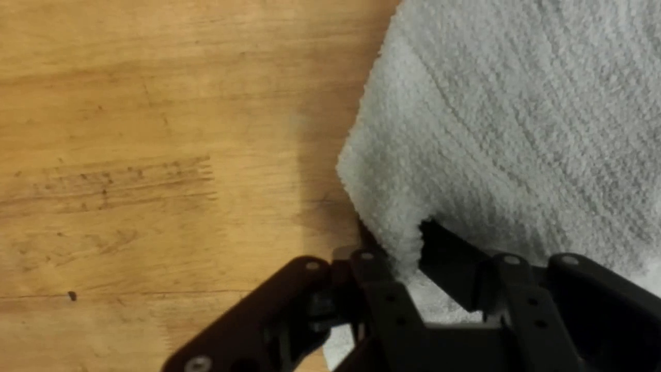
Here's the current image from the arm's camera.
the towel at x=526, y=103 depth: 0.134 metres.
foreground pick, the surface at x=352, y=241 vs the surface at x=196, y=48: The surface at x=196, y=48.
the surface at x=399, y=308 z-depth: 0.093 metres.
